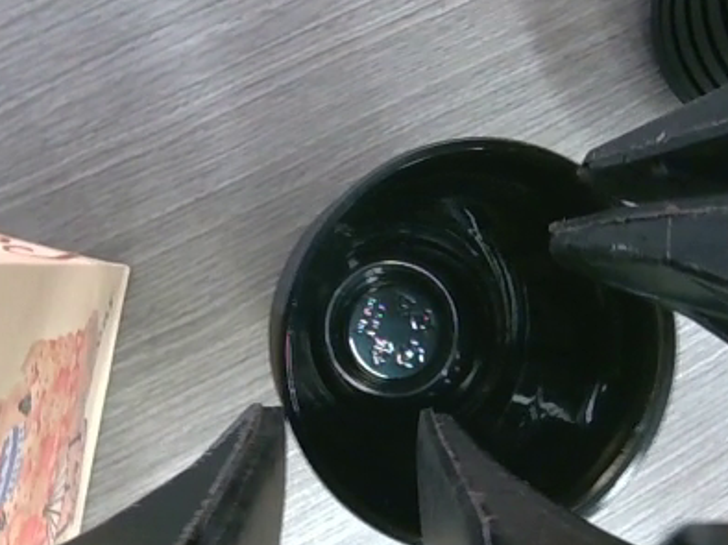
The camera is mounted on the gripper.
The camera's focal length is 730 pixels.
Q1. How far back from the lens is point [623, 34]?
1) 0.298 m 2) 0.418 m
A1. 1)

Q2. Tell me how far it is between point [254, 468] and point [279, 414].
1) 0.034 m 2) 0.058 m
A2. 1)

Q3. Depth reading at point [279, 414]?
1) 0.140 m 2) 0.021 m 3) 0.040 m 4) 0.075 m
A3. 1)

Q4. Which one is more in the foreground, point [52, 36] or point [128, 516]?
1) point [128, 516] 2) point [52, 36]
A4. 1)

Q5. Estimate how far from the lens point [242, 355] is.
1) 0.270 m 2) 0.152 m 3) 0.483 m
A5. 1)

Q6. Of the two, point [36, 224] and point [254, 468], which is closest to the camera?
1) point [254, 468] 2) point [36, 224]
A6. 1)

